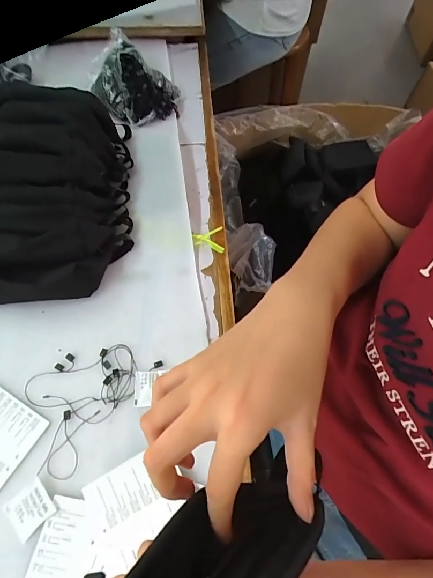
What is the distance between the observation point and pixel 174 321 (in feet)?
1.400

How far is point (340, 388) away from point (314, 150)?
2.644ft

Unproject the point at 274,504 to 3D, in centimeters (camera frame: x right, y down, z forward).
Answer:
(3.6, 13.5, 20.2)

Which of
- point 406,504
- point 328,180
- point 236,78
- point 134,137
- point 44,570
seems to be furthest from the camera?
point 236,78

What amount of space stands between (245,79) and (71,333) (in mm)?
981

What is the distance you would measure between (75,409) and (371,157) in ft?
3.117

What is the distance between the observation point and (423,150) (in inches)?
9.71

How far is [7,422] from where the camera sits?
36.4 centimetres

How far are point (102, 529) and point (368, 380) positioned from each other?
0.282 m

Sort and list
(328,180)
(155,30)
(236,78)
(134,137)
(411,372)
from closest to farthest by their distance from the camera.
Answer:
(411,372) < (134,137) < (155,30) < (328,180) < (236,78)

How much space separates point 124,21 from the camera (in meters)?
0.700

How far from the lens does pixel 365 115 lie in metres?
0.951

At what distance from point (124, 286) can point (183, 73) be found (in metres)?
0.587

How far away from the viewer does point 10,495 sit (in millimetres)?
331

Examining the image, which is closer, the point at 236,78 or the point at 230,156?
the point at 230,156

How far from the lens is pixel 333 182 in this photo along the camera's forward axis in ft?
2.880

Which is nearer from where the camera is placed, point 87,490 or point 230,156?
point 87,490

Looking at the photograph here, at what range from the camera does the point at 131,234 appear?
0.474m

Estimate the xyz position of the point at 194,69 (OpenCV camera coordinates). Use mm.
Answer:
(-52, -508, 749)

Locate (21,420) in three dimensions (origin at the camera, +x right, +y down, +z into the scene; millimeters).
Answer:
(-220, 148, 366)

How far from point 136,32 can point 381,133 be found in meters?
0.717

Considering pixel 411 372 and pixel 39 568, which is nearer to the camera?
pixel 411 372

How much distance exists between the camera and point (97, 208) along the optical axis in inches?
17.75
